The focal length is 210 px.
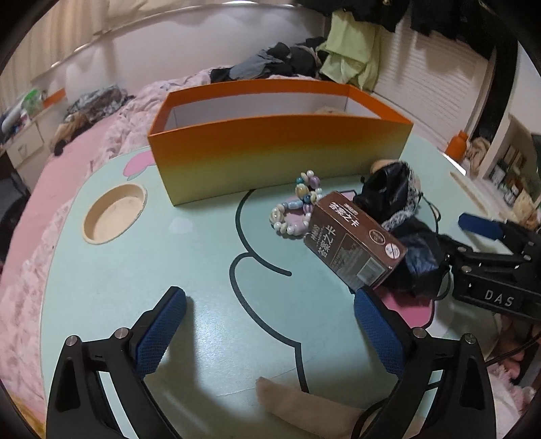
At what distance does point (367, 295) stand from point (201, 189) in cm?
13.9

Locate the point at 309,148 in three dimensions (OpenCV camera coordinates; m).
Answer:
(0.031, -0.065, 0.154)

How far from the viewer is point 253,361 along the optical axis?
0.09 metres

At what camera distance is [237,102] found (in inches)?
8.49

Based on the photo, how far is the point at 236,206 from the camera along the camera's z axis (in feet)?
0.53

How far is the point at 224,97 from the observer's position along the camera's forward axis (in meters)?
0.21

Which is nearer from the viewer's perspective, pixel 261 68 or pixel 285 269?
pixel 285 269

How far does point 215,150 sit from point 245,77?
1.01 m

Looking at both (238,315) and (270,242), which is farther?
(270,242)

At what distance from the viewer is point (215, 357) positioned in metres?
0.09

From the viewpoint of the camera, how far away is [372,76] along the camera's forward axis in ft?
2.55

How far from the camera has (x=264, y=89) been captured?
21.1 cm

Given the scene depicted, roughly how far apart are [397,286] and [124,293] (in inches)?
6.92

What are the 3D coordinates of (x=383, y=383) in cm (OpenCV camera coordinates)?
(6.4, 8.8, 8.2)

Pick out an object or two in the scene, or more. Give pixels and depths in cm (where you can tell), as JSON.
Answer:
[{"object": "brown rectangular carton", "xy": [355, 243], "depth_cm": 9.8}, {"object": "mint cartoon-printed table", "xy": [203, 257], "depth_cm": 13.3}, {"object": "pastel bead bracelet", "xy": [298, 209]}, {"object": "tall orange-to-yellow cardboard box", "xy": [271, 152], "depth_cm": 14.8}]

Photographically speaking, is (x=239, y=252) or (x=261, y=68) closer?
(x=239, y=252)

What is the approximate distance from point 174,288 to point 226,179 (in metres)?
0.09

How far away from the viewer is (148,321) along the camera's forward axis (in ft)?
0.24
